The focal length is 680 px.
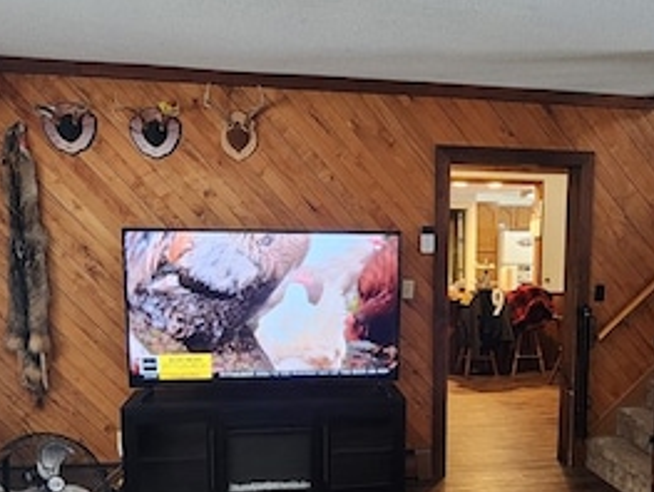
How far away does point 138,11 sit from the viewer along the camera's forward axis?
306 cm

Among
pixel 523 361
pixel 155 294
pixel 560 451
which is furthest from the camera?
pixel 523 361

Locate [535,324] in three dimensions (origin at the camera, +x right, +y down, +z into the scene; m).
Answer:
(2.35, 0.89, 7.27)

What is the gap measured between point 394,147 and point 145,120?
141 centimetres

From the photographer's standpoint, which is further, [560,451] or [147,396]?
[560,451]

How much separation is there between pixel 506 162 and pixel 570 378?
1.50m

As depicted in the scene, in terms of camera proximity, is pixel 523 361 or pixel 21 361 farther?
pixel 523 361

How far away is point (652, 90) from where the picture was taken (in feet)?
13.5

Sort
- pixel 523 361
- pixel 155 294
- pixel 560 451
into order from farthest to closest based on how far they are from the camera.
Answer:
1. pixel 523 361
2. pixel 560 451
3. pixel 155 294

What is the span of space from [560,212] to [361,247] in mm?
4703

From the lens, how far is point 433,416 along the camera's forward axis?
13.6ft

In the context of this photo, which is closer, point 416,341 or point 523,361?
point 416,341

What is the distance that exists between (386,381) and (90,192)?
1972 millimetres

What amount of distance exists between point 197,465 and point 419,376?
1433 millimetres

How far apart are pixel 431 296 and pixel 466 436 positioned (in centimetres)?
154

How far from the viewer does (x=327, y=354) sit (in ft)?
12.4

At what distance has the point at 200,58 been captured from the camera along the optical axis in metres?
3.79

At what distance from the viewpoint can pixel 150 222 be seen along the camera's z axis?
406cm

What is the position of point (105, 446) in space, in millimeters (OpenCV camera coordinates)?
(-1276, 1200, 4027)

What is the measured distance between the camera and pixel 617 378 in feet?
14.5

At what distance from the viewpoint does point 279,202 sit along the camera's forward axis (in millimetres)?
4097

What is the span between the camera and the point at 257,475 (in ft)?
11.9

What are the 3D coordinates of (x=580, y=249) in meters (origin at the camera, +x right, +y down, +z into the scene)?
(1.69, 0.04, 4.34)
